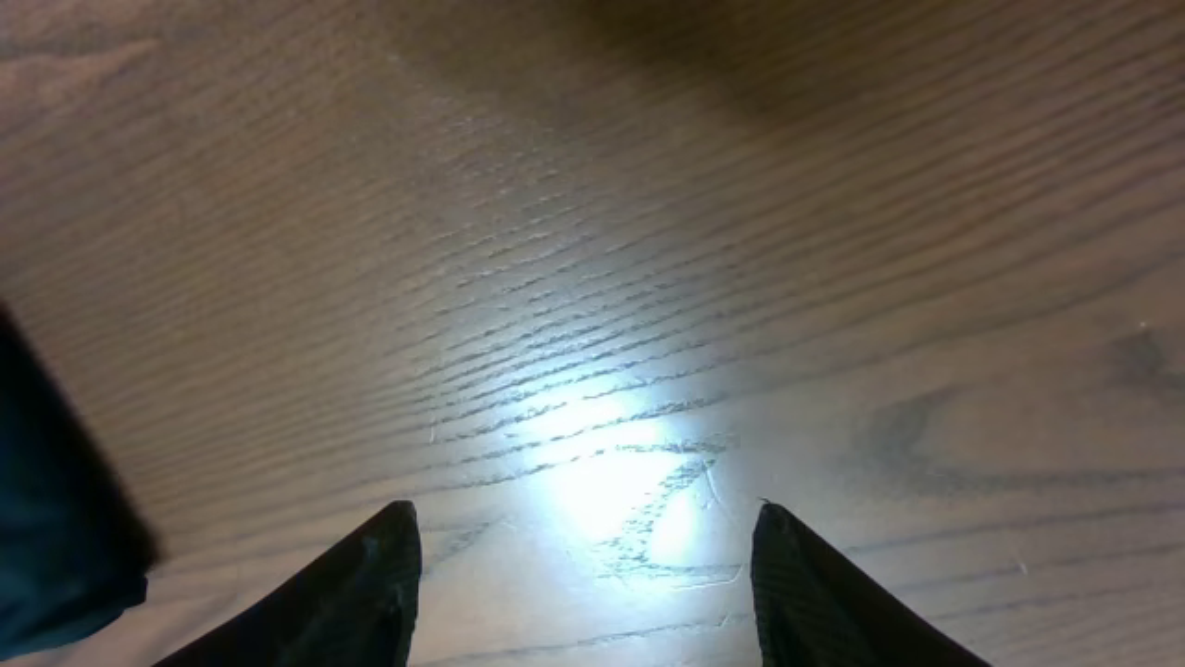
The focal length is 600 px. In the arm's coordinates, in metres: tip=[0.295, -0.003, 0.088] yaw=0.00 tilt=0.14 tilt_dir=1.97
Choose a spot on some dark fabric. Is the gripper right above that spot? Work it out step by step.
Dark fabric: pixel (76, 545)
Spot straight below the gripper: (606, 347)
Error right in the picture ≈ -0.195 m
Error up in the picture ≈ -0.082 m
Picture right, in the arm's axes = (cos(yaw), sin(yaw)) = (cos(0.00), sin(0.00)) = (1.000, 0.000)
Picture up, in the arm's axes = (-sin(yaw), cos(yaw)) = (0.000, 1.000)
Move = error right × picture right + error up × picture up = -0.195 × (1.000, 0.000) + (-0.082) × (0.000, 1.000) = (-0.195, -0.082) m
Goal = tip + move = (0.295, -0.003) + (-0.195, -0.082) = (0.100, -0.085) m
Distance to move = √((-0.195)² + (-0.082)²) = 0.212 m
Lined up (within 0.02 m)? 0.212 ≥ 0.02, so no
